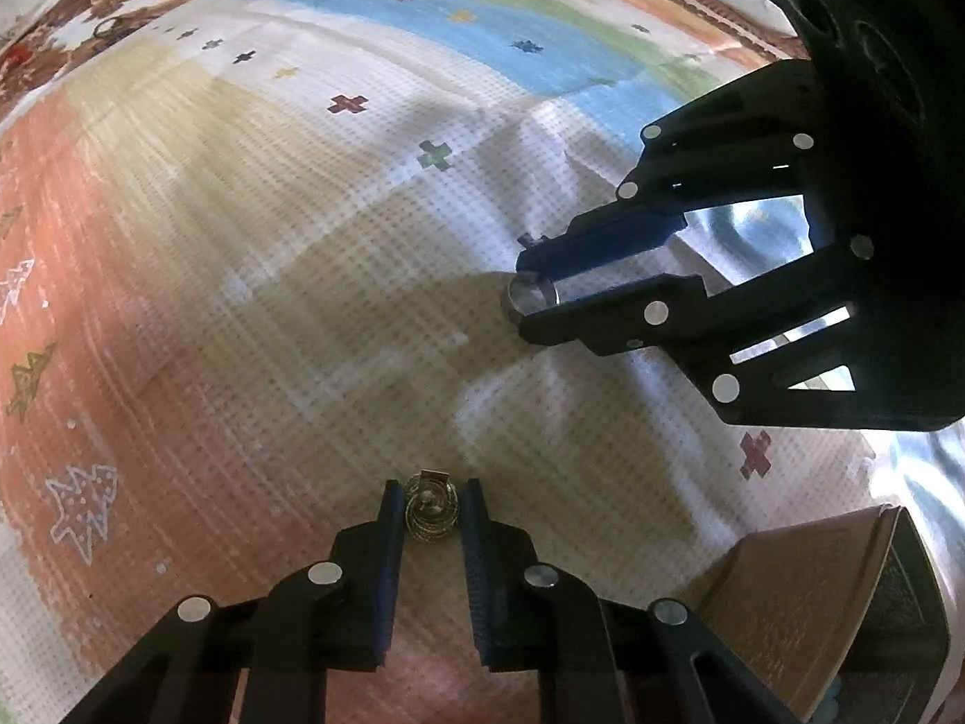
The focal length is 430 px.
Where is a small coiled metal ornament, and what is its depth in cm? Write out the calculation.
Pixel: (431, 514)
Edges: (432, 471), (432, 540)
Size in the image = 540 − 471 = 69 px
True size ≈ 2.0 cm
Distance = focal length × true size / size in the image = 430 × 2.0 / 69 = 12.5 cm
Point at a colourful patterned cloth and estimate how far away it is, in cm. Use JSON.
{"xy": [215, 281], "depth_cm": 13.5}
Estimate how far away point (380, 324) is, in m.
0.133
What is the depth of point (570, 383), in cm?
13.1
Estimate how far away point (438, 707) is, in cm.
9.8
